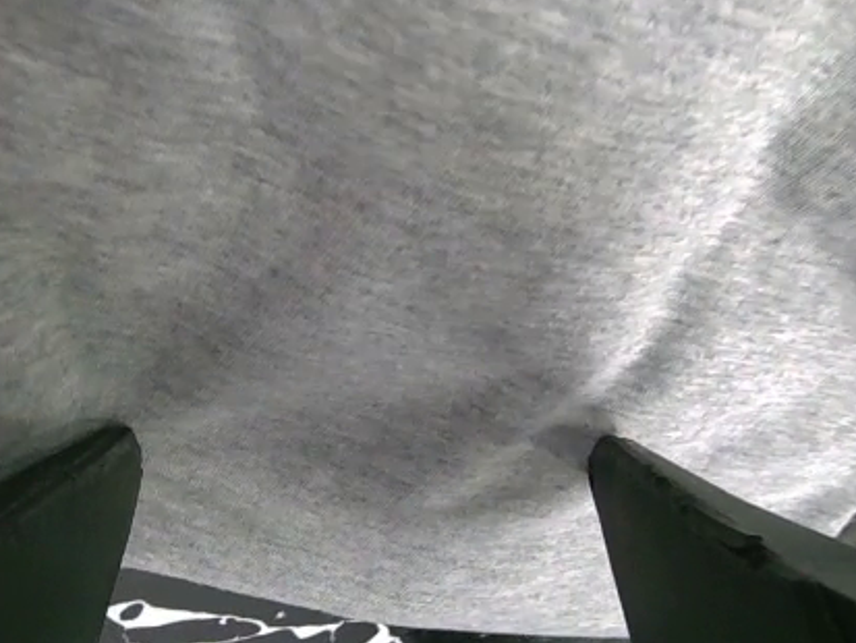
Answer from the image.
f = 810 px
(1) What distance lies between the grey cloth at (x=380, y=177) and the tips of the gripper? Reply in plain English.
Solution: 6.0 cm, roughly.
